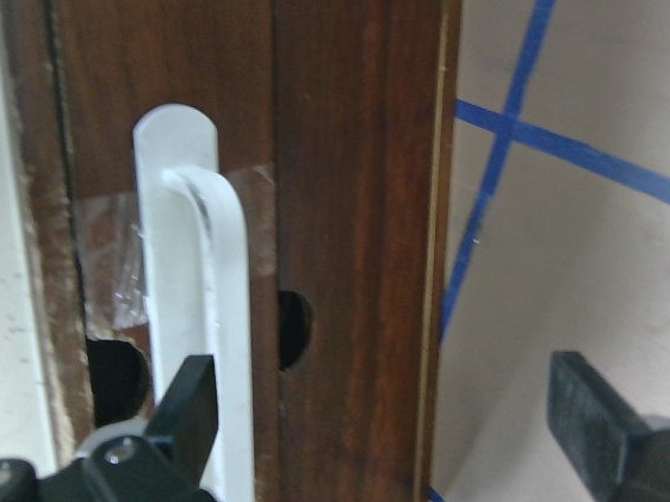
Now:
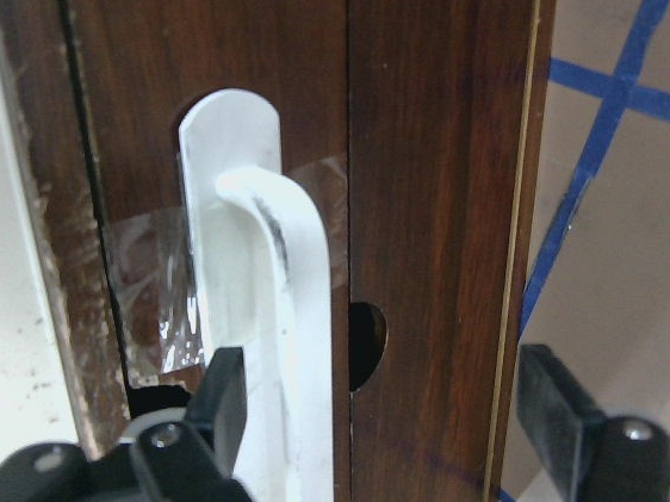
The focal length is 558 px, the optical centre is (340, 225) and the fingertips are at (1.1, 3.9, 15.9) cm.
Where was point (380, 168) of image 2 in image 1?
[305, 179]
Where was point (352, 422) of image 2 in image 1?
[282, 400]
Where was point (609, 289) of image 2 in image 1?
[510, 294]
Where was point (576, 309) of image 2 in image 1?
[485, 314]
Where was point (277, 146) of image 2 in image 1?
[214, 151]
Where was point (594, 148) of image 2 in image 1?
[490, 173]
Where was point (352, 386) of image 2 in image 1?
[282, 366]
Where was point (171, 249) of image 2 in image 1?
[125, 226]
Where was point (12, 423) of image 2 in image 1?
out of view
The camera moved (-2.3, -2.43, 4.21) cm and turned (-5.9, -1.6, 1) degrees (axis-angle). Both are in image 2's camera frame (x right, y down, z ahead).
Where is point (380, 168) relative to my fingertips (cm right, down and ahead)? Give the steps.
Same point in image 1: (305, 179)
Lens distortion: small
Without the rotation = (305, 179) rotated by (5.9, 1.6, -1) degrees = (319, 121)
Parallax in x = 319 − 380 = -61 px
Pixels from centre = 319 − 340 = -21 px
Depth = (focal length × move right − pixels from centre × move ahead) / parallax = (558 × (-2.3) − (-21) × 4.21) / (-61) = (-1283.4 − (-88.41)) / (-61) = -1194.99 / (-61) = 19.6 cm
Right of the camera = (x − centre x) × depth / focal length = (380 − 340) × 19.6 / 558 = 1.4 cm
Down from the camera = (y − centre y) × depth / focal length = (168 − 225) × 19.6 / 558 = -2.0 cm
Offset = (right, down, depth) − fingertips = (1.4, -2.0, 19.6) − (1.1, 3.9, 15.9) = (0.3, -5.9, 3.7) cm
Is that point where the fingertips would close? no
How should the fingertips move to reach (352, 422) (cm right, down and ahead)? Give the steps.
Same point in image 1: (282, 400)
Lens distortion: small
Without the rotation = (282, 400) rotated by (5.9, 1.6, -1) degrees = (302, 339)
Parallax in y = 339 − 422 = -83 px
Pixels from centre = 339 − 225 = 114 px
Depth = (focal length × move down − pixels from centre × move ahead) / parallax = (558 × (-2.43) − 114 × 4.21) / (-83) = (-1355.94 − 479.94) / (-83) = -1835.88 / (-83) = 22.1 cm
Right of the camera = (x − centre x) × depth / focal length = (352 − 340) × 22.1 / 558 = 0.5 cm
Down from the camera = (y − centre y) × depth / focal length = (422 − 225) × 22.1 / 558 = 7.8 cm
Offset = (right, down, depth) − fingertips = (0.5, 7.8, 22.1) − (1.1, 3.9, 15.9) = (-0.6, 3.9, 6.2) cm
Is that point where the fingertips would close? no
